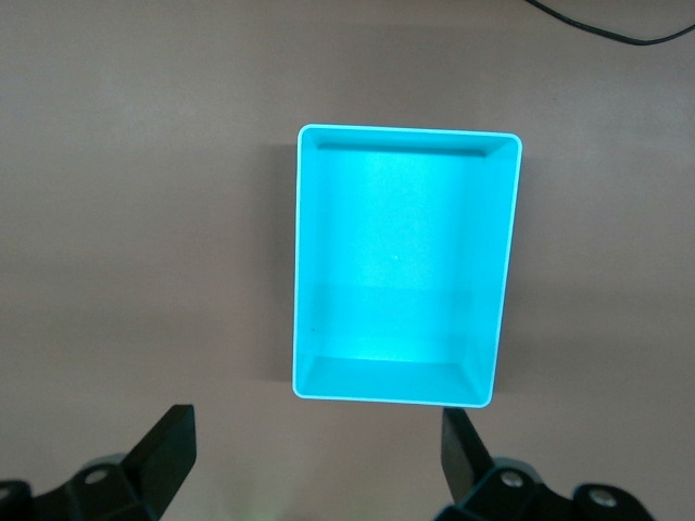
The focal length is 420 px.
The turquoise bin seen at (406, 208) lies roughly 41.7 cm from the fingertips.
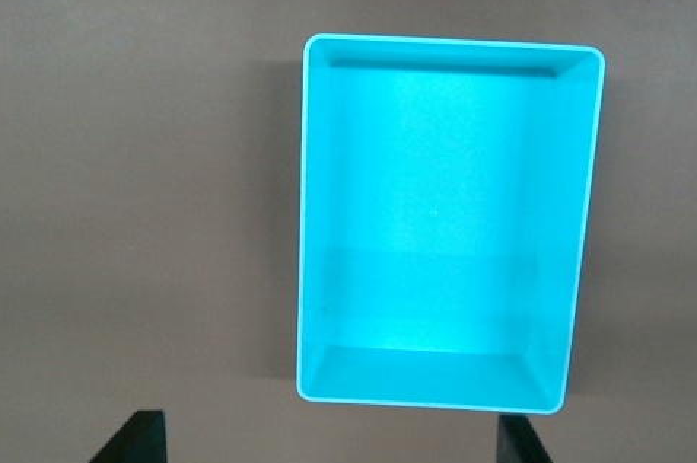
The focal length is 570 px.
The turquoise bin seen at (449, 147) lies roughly 41.7 cm from the fingertips.
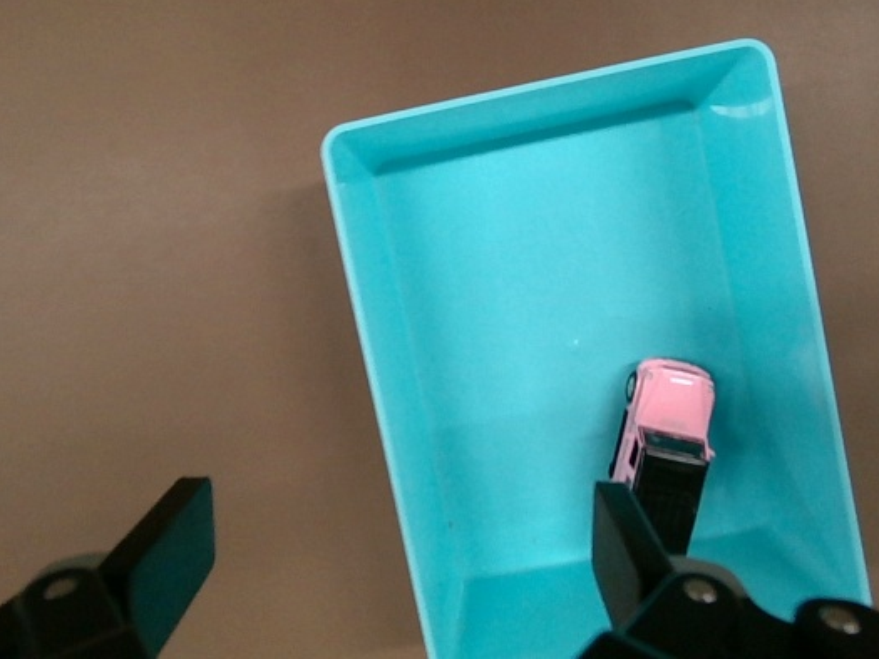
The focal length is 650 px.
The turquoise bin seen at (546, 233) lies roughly 27.1 cm from the fingertips.
